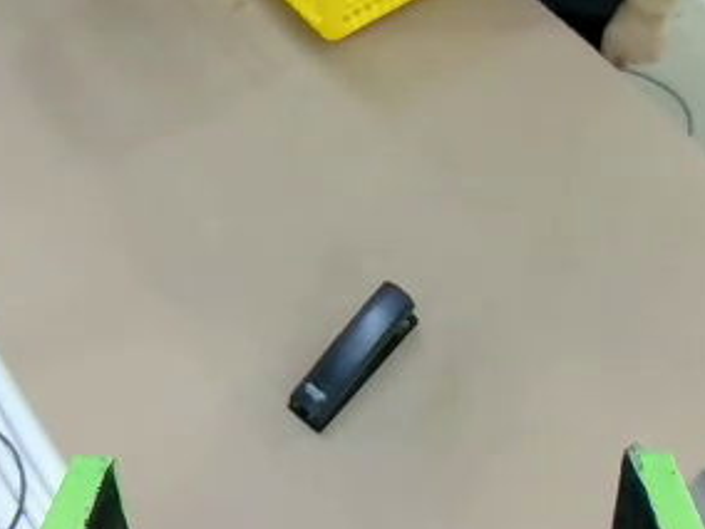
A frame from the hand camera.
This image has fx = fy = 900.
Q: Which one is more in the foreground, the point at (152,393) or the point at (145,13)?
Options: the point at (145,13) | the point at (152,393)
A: the point at (152,393)
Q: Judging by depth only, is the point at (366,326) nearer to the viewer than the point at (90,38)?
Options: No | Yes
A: Yes
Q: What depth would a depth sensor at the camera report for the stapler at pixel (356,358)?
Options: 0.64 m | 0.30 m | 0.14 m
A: 0.64 m
